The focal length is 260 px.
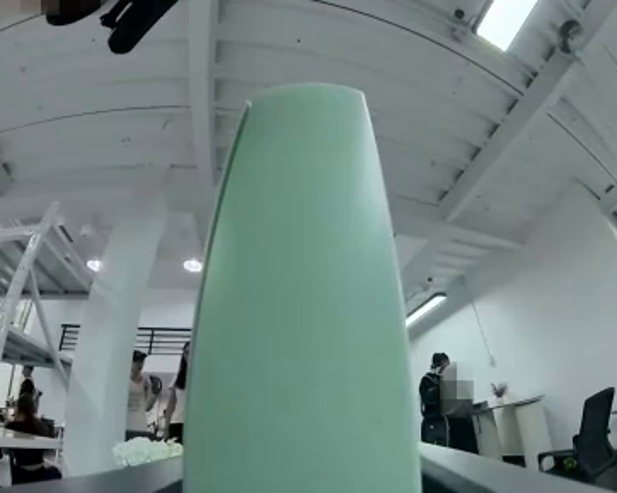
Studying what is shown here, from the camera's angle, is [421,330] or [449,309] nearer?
[449,309]

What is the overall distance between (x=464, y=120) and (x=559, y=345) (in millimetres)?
2188

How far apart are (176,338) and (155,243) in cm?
513.2

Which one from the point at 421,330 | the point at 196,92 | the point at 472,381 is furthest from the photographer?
the point at 421,330

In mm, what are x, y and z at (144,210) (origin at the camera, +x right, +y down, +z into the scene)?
(-1058, -268, 1569)

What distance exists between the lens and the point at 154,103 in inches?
58.24

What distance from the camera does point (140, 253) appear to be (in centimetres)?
143.5

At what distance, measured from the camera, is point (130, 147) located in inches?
66.00

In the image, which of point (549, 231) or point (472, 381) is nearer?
point (549, 231)

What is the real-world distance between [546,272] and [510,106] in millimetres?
1669

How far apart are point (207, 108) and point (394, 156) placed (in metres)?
1.308

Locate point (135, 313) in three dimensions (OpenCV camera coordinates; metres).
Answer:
(-0.995, 0.335, 1.301)

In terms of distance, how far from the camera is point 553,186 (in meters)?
1.982

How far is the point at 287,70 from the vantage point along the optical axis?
4.731ft

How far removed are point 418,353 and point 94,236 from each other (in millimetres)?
4595

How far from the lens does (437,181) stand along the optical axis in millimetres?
2076

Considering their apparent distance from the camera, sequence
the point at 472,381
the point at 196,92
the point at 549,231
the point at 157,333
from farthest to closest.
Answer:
the point at 157,333 > the point at 472,381 > the point at 549,231 > the point at 196,92

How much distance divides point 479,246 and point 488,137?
148.4 cm

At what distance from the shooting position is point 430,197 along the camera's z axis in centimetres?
220.8

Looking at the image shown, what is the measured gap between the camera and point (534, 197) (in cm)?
210.4

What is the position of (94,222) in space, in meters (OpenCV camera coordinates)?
(-2.003, -0.316, 2.119)

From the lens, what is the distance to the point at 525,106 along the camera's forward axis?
1379 millimetres

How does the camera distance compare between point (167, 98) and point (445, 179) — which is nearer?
point (167, 98)
